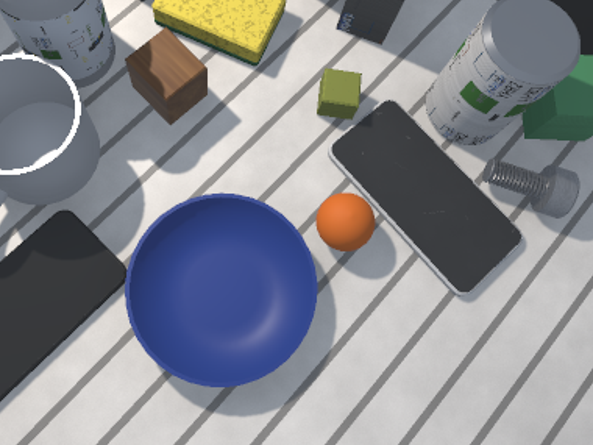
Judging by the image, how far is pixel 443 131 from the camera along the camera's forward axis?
19.63 inches

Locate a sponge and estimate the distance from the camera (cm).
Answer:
(219, 8), 48.0 cm

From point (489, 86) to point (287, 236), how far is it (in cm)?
17.2

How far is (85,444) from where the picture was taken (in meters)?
0.426

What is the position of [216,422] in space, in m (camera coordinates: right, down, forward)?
(-0.055, 0.135, 0.440)

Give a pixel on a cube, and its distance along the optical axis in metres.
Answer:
(576,103), 0.472 metres

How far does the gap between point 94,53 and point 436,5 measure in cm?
29.2

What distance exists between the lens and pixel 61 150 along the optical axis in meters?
0.390

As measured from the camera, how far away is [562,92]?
473 mm

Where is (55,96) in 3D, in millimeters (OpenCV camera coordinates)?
(-180, -95, 456)

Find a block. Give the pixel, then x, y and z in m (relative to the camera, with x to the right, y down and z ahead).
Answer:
(167, 75), at (-0.092, -0.105, 0.438)

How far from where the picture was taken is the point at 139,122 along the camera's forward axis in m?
0.479

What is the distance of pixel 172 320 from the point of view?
445 mm

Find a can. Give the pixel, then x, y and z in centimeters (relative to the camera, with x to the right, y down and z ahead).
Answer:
[503, 67], at (13.1, -9.8, 39.4)

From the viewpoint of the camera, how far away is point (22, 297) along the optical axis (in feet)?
1.420

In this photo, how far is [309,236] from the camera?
0.477 m
